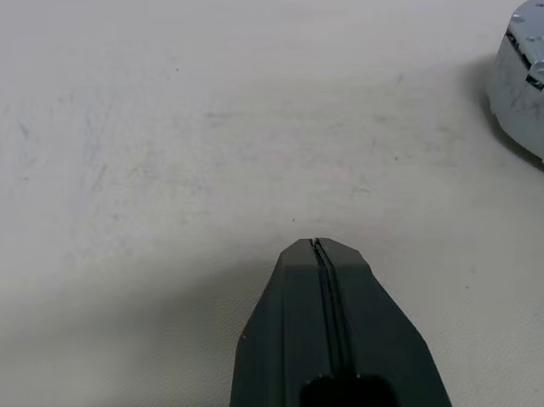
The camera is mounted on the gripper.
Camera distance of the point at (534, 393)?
90 millimetres.
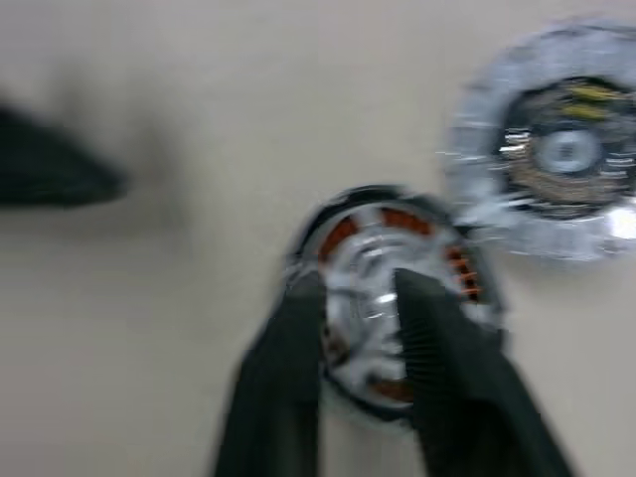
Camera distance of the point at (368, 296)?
142 millimetres.
